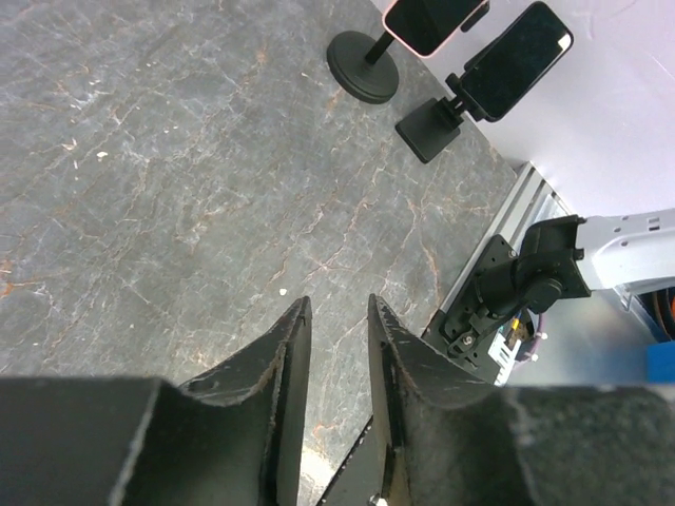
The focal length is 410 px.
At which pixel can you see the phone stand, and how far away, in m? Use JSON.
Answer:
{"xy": [363, 66], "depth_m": 0.560}

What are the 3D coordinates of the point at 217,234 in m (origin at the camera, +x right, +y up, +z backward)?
(-0.120, 0.019, -0.393)

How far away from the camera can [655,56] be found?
0.54 m

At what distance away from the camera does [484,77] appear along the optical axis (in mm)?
519

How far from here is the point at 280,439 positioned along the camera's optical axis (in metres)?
0.09

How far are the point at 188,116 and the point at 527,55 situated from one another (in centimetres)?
41.7

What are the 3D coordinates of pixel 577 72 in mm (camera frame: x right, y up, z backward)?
(343, 267, -601)

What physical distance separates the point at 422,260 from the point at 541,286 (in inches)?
5.53

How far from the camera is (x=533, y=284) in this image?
44.1 centimetres

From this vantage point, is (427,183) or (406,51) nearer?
(427,183)

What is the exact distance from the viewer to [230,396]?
69 millimetres

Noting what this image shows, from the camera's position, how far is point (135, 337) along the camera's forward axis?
0.33 metres

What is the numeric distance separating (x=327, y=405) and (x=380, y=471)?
0.271ft

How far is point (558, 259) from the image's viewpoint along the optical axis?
41.8 cm

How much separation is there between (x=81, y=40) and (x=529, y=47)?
0.50 meters

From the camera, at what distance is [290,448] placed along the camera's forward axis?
0.326 feet

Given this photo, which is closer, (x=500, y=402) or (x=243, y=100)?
(x=500, y=402)

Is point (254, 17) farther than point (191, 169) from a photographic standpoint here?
Yes
